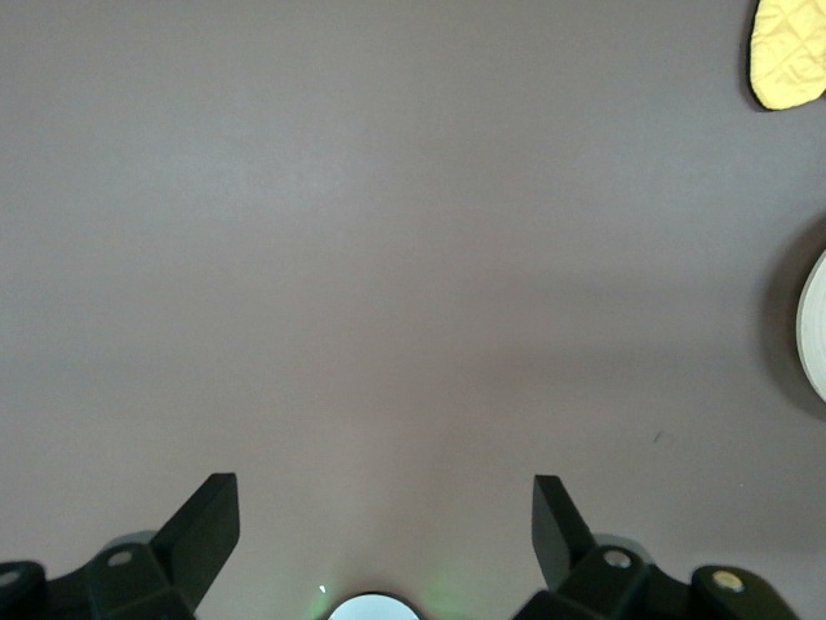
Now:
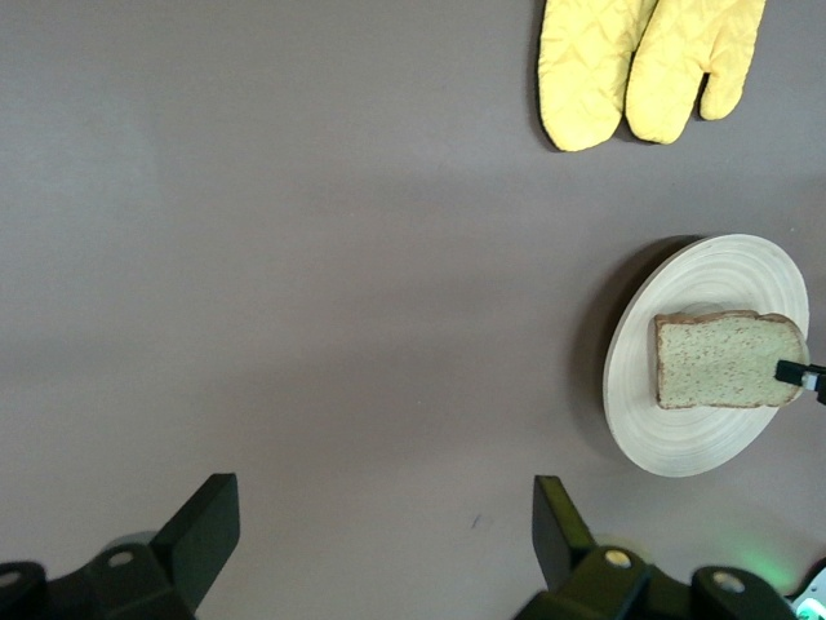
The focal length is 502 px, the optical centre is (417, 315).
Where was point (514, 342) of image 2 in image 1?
[708, 276]
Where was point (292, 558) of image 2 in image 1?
[501, 428]
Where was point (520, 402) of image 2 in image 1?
[710, 332]
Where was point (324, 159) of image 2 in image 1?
[567, 114]
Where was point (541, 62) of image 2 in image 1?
[754, 35]
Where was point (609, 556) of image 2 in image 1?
on the gripper
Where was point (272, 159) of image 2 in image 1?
[530, 113]
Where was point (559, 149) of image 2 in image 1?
[766, 108]
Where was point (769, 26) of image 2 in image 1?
out of view
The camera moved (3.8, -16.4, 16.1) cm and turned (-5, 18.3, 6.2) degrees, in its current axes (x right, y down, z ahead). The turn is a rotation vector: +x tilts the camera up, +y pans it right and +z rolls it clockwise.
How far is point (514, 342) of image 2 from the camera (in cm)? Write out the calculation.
Match in image 1: (708, 276)
Lens distortion: small
Corrected for the turn = (708, 276) rotated by (5, -18.3, -6.2) degrees = (517, 218)
Parallax in y = 218 - 342 = -124 px
Pixels from centre = 218 - 315 = -97 px
Depth = (focal length · move down - pixels from centre · move ahead) / parallax = (502 · (-16.4) - (-97) · 16.1) / (-124) = (-8232.8 - (-1561.7)) / (-124) = -6671.1 / (-124) = 53.8 cm
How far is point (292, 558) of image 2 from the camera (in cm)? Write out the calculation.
Match in image 1: (501, 428)
Lens distortion: small
Corrected for the turn = (501, 428) rotated by (5, -18.3, -6.2) degrees = (349, 381)
Parallax in y = 381 - 558 = -177 px
Pixels from centre = 381 - 315 = 66 px
Depth = (focal length · move down - pixels from centre · move ahead) / parallax = (502 · (-16.4) - 66 · 16.1) / (-177) = (-8232.8 - 1062.6) / (-177) = -9295.4 / (-177) = 52.5 cm
